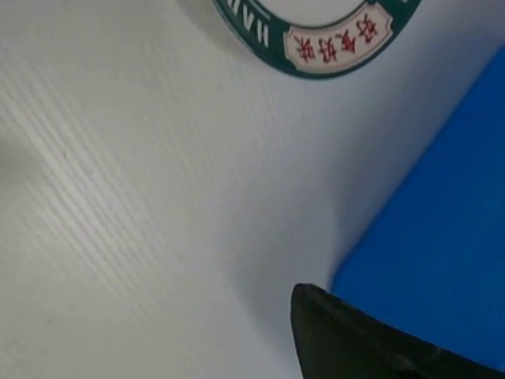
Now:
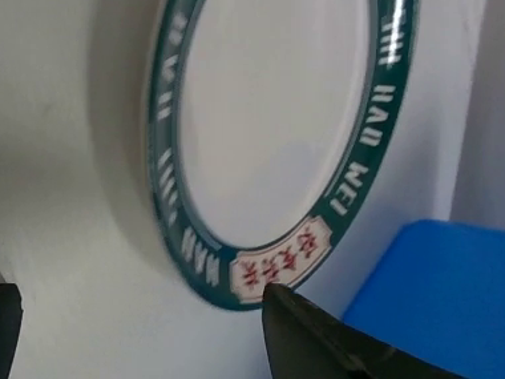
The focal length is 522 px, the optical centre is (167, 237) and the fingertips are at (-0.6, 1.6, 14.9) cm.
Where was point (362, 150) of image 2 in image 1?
out of view
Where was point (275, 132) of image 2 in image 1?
out of view
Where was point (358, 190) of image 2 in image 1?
out of view
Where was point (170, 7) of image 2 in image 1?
out of view
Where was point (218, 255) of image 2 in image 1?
[268, 24]
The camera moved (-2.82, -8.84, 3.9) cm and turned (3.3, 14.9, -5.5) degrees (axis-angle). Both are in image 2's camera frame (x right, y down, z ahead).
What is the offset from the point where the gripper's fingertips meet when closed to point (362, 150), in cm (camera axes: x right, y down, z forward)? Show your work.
In image 1: out of view, so can't triangulate
Estimated depth ≈ 26.3 cm
Right of the camera = (x - centre x) * depth / focal length = (362 - 167) * 26.3 / 522 = 9.8 cm
Down from the camera = (y - centre y) * depth / focal length = (150 - 237) * 26.3 / 522 = -4.4 cm
From the fingertips = (right, down, depth) - fingertips = (9.8, -4.4, 26.3) - (-0.6, 1.6, 14.9) = (10.4, -6.0, 11.4) cm
Would the fingertips close on that exact spot? no
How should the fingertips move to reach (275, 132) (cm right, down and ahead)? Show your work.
In image 1: out of view, so can't triangulate
Estimated depth ≈ 21.5 cm
Right of the camera = (x - centre x) * depth / focal length = (275 - 167) * 21.5 / 522 = 4.4 cm
Down from the camera = (y - centre y) * depth / focal length = (132 - 237) * 21.5 / 522 = -4.3 cm
From the fingertips = (right, down, depth) - fingertips = (4.4, -4.3, 21.5) - (-0.6, 1.6, 14.9) = (5.0, -5.9, 6.6) cm
Would the fingertips close on that exact spot? no
